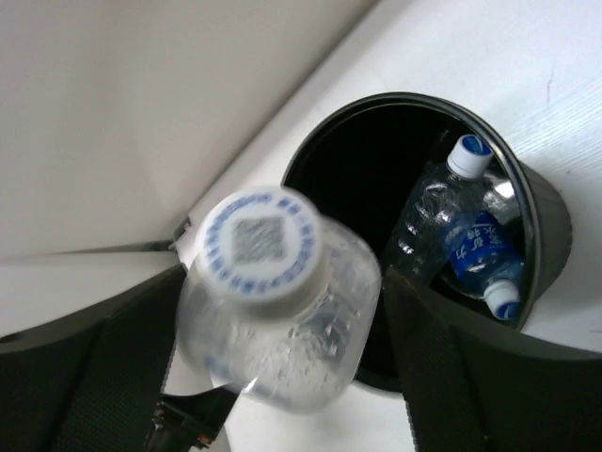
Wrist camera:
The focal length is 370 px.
Give me the range from the camera to the surface at 459,393. [metres] Tell me briefly.
=> That's 0.082 meters.
Give me the range from the camera to the surface at 436,416. [metres] Tell me briefly.
=> Depth: 0.095 meters.
Which of the surface at 214,436 and the surface at 330,83 is at the front, depth-wise? Tell me briefly.
=> I'd say the surface at 214,436.
Tell me how far into the scene the surface at 115,185 sits, measured from the camera. [metres] Tell me briefly.
=> 0.782 meters, roughly.
The surface at 233,228 and the surface at 318,81: which of them is farther from the lens? Tell me briefly.
=> Farther: the surface at 318,81
If you stretched a string from the surface at 459,393 straight to the surface at 436,416, how long would it be in metres? Tell me briefly.
=> Straight line: 0.018 meters.
what's the real distance the surface at 233,228 to the surface at 330,83
[metres] Tell me briefly.
=> Best guess: 0.626 meters.
